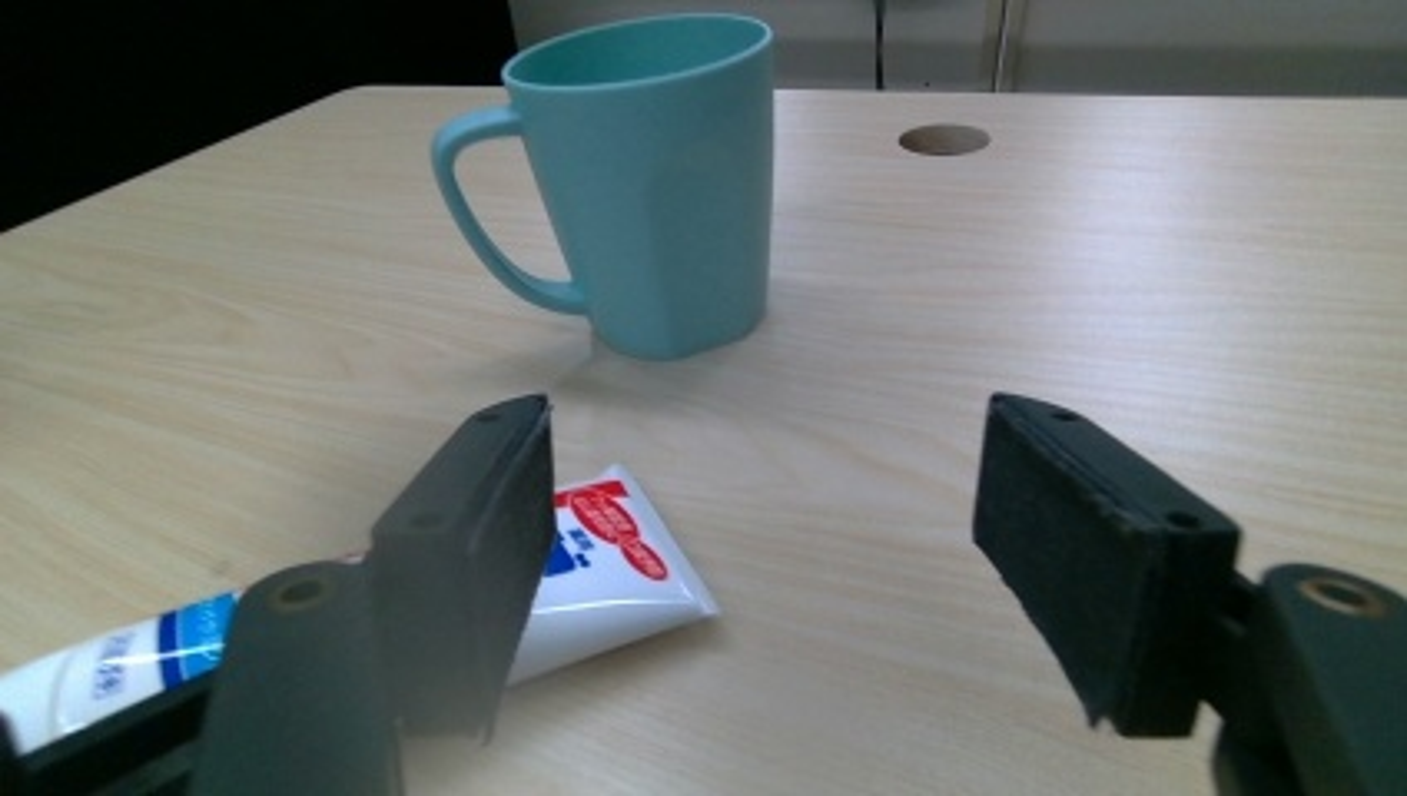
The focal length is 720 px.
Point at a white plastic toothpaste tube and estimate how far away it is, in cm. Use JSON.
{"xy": [622, 588], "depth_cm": 17.0}
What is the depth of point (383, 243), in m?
0.381
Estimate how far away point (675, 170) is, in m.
0.217
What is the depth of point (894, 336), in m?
0.264
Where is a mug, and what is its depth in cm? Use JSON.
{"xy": [638, 111], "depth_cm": 20.3}
